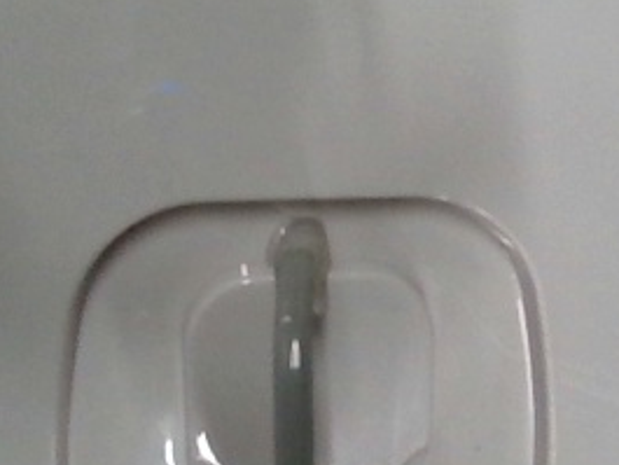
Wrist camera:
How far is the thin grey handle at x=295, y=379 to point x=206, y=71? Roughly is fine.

Roughly 7 centimetres.

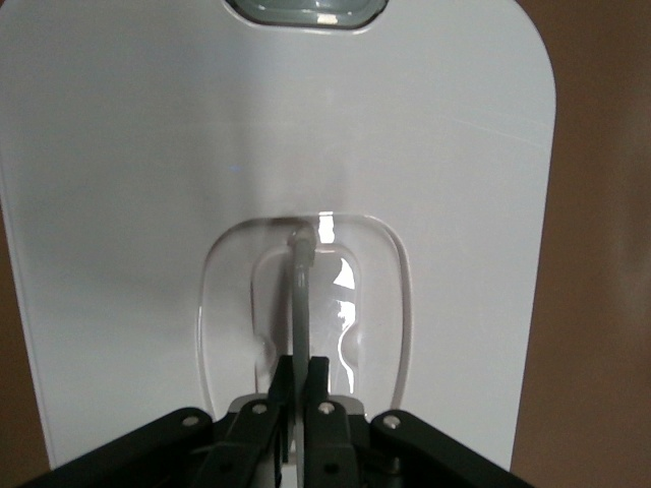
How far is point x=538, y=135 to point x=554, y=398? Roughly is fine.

Roughly 33 centimetres.

